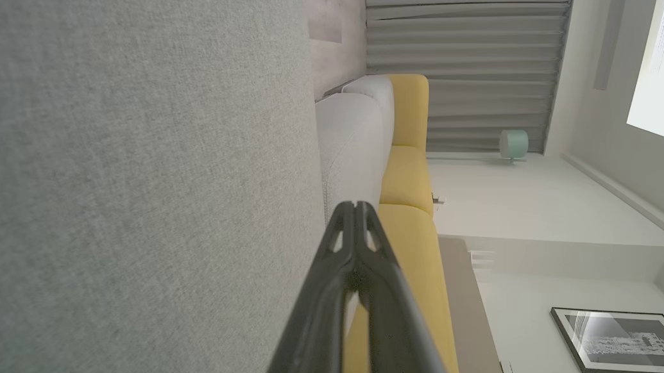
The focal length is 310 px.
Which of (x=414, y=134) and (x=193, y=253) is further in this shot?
(x=414, y=134)

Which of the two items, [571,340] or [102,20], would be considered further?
[571,340]

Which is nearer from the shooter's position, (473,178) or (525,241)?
(525,241)

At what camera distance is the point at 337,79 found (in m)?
2.119

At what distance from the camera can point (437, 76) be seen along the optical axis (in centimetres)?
340.1

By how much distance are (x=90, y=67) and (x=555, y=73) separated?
4051 mm

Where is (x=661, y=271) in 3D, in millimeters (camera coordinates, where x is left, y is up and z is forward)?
(-2055, -532, 1730)

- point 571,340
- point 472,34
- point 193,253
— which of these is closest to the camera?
point 193,253

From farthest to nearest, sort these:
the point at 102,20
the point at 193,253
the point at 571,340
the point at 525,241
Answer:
the point at 525,241 → the point at 571,340 → the point at 193,253 → the point at 102,20

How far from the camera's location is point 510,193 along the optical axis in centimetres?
252.1

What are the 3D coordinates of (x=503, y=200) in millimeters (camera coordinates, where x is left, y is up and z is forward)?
(-1365, -115, 2392)

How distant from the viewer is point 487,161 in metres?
3.302

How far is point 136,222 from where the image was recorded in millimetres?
134

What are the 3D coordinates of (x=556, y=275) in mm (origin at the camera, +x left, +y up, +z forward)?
(-1461, -585, 1911)

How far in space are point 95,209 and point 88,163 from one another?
0.67 inches

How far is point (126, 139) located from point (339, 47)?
219.4 centimetres

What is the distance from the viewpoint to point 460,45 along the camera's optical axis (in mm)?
3230

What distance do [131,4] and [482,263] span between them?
86.77 inches

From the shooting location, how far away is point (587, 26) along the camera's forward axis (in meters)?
2.811

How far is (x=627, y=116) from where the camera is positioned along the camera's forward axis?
96.74 inches

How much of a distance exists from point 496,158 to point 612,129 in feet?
3.485

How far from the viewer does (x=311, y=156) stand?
362 millimetres

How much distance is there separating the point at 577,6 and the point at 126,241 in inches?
157.99
